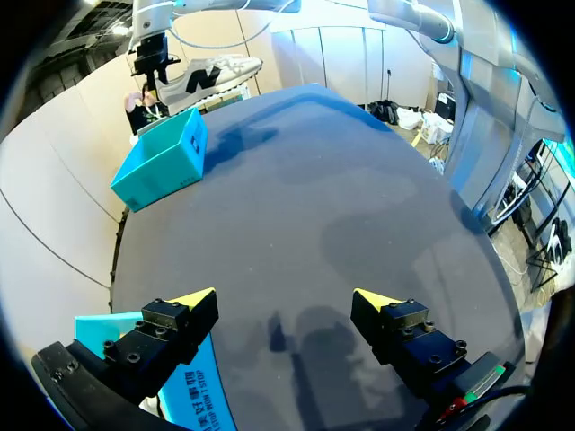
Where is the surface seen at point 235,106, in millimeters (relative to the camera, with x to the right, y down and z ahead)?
(-270, -615, 871)

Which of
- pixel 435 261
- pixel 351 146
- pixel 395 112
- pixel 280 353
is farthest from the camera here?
pixel 395 112

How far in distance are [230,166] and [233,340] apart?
45.4cm

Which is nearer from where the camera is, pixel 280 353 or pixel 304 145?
pixel 280 353

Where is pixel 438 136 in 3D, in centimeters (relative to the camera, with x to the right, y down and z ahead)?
(180.3, -97.9, 153.0)

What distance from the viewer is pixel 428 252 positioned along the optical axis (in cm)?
28.5

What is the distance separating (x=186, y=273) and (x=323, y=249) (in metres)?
0.284

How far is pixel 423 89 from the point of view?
5.530 ft

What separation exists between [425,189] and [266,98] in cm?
88.2

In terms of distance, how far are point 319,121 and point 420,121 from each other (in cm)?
210.6

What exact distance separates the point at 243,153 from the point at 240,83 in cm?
22.8

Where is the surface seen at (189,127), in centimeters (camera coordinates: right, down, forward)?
(-30.9, -29.8, 49.9)

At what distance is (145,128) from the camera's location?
1.047 metres

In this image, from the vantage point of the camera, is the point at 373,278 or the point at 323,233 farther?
the point at 323,233

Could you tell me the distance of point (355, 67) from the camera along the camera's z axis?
64.13 inches

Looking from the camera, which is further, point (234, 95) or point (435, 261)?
point (234, 95)

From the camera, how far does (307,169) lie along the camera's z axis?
1.521 ft

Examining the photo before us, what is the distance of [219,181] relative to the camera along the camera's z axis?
1.631 feet

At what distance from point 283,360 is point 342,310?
123mm

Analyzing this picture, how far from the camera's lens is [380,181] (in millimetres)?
402

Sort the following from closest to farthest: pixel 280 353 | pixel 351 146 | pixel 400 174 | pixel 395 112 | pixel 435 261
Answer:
1. pixel 280 353
2. pixel 435 261
3. pixel 400 174
4. pixel 351 146
5. pixel 395 112

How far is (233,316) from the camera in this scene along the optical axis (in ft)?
0.944

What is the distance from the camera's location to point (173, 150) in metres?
0.413
